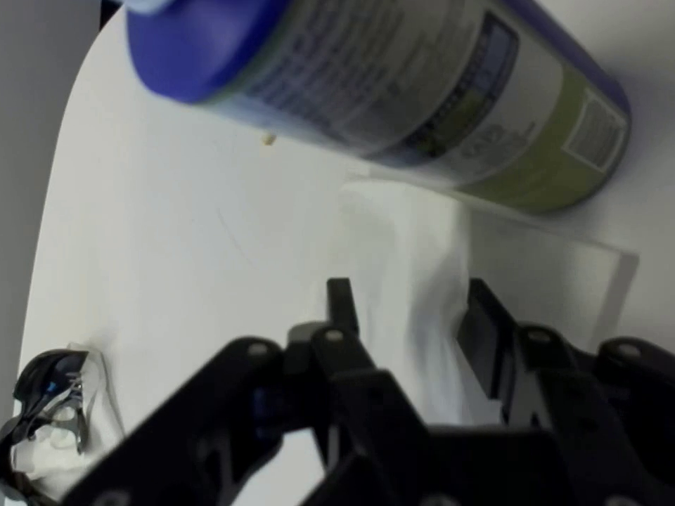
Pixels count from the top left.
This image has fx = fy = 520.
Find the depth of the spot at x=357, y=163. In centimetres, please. 23.9
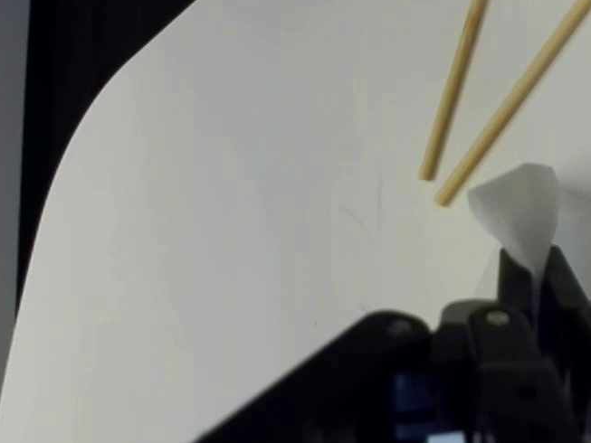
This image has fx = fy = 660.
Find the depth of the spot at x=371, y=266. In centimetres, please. 28.5
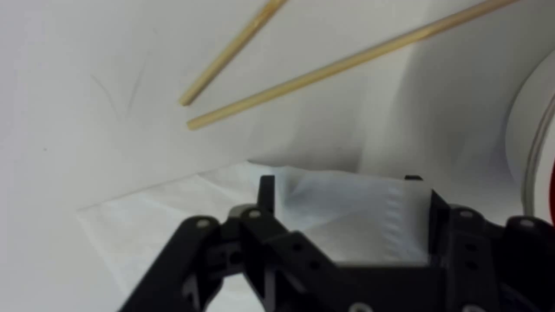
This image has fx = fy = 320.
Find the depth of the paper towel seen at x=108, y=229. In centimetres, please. 20.8
